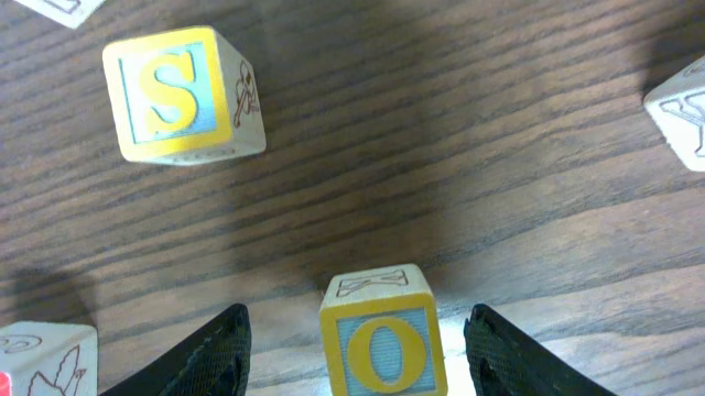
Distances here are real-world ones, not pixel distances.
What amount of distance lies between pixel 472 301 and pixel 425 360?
3.7 centimetres

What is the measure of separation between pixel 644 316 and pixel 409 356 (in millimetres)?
86

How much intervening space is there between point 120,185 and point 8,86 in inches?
2.03

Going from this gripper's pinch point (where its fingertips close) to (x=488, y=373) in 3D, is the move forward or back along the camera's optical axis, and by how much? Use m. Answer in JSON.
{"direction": "back", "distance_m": 0.019}

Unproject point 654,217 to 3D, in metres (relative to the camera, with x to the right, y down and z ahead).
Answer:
(0.097, 0.006, 0.115)

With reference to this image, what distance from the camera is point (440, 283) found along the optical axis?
119 millimetres

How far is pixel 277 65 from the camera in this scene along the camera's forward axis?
0.118m

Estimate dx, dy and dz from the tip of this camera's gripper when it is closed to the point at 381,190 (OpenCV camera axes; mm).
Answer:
(10, -36, 23)

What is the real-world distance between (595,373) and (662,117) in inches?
3.35

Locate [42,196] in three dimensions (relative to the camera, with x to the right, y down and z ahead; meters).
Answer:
(-0.109, -0.001, 0.123)

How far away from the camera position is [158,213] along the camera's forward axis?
0.122 m

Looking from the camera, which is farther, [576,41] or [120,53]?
[576,41]

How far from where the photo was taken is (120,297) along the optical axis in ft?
0.406

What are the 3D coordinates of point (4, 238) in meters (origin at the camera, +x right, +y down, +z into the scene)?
(-0.123, 0.014, 0.125)

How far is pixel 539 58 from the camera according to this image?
11.5cm

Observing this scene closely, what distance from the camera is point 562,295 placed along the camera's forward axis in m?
0.117

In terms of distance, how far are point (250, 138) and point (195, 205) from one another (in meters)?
0.035

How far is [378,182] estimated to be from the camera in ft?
0.388

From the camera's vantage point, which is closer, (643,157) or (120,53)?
(120,53)

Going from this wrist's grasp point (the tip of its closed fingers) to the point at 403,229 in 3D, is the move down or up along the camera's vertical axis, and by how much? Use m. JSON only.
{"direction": "up", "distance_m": 0.024}

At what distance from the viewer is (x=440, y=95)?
0.116m

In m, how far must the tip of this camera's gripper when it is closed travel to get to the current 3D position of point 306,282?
0.030

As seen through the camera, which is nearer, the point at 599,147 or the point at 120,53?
the point at 120,53

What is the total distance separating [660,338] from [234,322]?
0.134m

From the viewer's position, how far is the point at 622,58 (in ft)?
0.372
